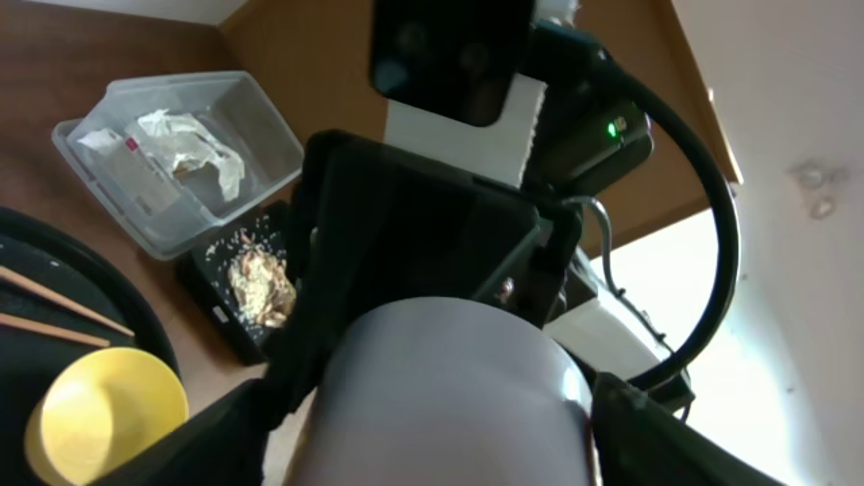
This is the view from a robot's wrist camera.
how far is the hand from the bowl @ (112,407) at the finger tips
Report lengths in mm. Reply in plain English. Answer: Something like 449 mm.
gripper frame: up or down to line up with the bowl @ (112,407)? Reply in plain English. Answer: It's down in the gripper's frame.
